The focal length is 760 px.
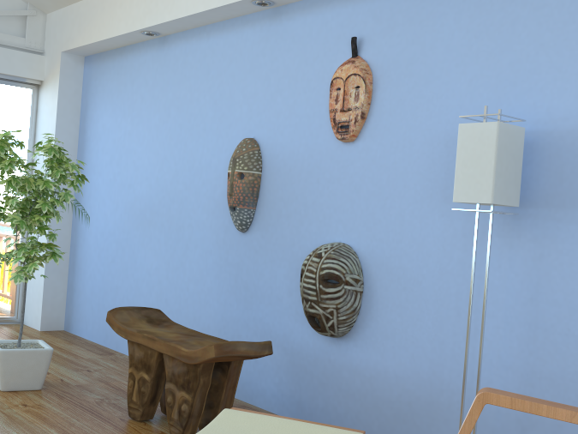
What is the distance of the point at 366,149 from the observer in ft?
11.9

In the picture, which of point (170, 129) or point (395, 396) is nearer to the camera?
point (395, 396)

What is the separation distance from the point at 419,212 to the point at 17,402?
2214 mm

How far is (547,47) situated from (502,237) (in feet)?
2.46

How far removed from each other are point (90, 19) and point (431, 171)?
3.27 m

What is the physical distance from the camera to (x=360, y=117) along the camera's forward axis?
3.64 meters

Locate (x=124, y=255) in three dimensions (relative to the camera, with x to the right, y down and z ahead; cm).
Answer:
(-117, 27, 535)

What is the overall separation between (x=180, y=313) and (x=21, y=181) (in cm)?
133

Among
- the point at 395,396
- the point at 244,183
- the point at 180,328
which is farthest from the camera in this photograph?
the point at 244,183

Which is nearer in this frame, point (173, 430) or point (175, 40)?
point (173, 430)

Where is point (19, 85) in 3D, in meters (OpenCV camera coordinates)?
(-2.20, -1.07, 6.10)

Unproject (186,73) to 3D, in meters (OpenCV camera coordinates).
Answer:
(-0.66, -0.93, 4.88)

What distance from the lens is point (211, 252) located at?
4.55 m

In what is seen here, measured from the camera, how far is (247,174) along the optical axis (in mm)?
4210

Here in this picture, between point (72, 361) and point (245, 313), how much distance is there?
1375 mm

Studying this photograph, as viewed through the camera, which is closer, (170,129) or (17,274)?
(17,274)

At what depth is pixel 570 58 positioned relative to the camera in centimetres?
289

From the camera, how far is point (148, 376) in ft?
11.8

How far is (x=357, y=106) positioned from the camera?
365cm

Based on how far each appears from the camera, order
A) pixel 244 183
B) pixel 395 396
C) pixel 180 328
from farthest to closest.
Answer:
pixel 244 183
pixel 180 328
pixel 395 396

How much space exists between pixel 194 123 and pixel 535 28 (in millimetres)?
2354

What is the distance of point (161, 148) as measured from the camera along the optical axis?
16.6 feet

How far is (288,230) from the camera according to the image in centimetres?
403
